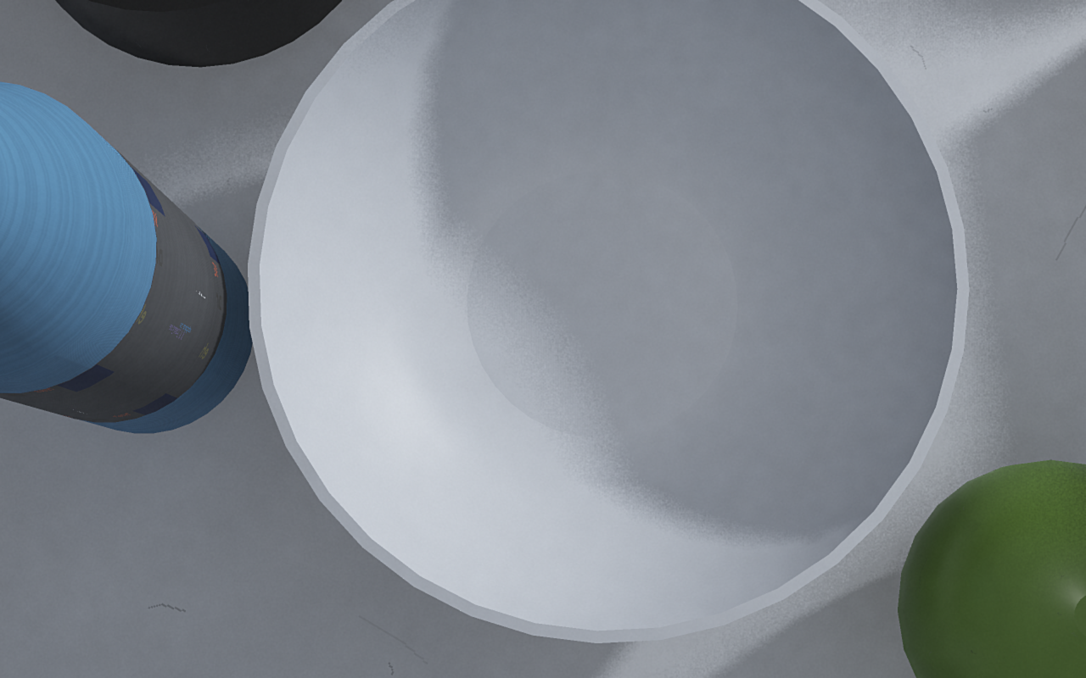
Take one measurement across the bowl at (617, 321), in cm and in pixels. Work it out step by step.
Real size ≈ 17.9 cm
Endpoints: (249, 321), (965, 321)
Apparent size = 965 − 249 = 716 px
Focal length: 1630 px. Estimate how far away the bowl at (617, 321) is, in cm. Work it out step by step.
Distance from the camera = focal length × real size ÷ apparent size = 1630 × 17.9 ÷ 716 = 40.7 cm
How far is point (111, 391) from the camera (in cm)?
36.7
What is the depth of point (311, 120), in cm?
41.7
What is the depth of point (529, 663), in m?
0.443
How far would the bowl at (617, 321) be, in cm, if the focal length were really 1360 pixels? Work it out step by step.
Distance from the camera = focal length × real size ÷ apparent size = 1360 × 17.9 ÷ 716 = 34.0 cm
